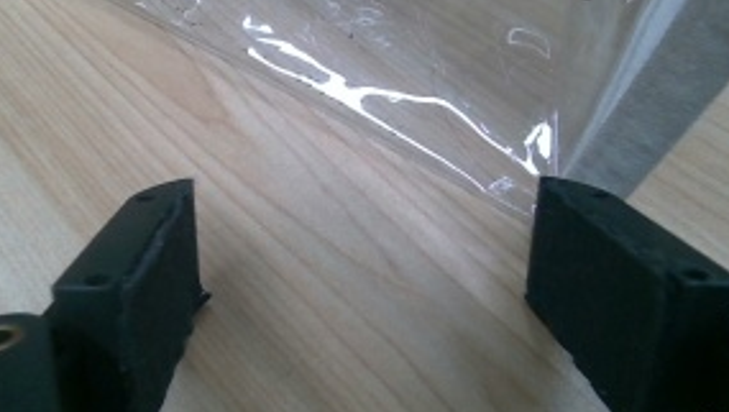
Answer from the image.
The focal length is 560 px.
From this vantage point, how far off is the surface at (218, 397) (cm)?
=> 9.3 centimeters
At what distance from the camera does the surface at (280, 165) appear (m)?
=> 0.116 meters
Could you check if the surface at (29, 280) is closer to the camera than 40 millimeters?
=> No
